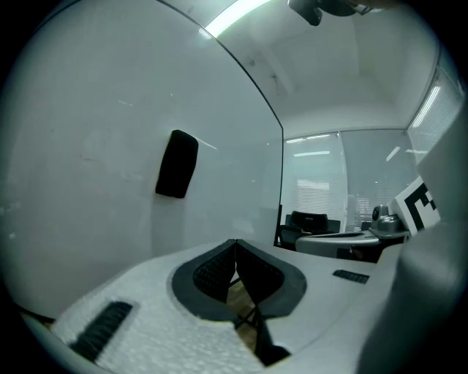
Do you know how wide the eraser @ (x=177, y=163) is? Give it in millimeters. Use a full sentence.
The real-world width of the eraser @ (x=177, y=163) is close to 58mm.
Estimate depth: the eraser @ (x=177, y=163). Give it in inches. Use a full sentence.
From the lens, the eraser @ (x=177, y=163) is about 6.8in away.
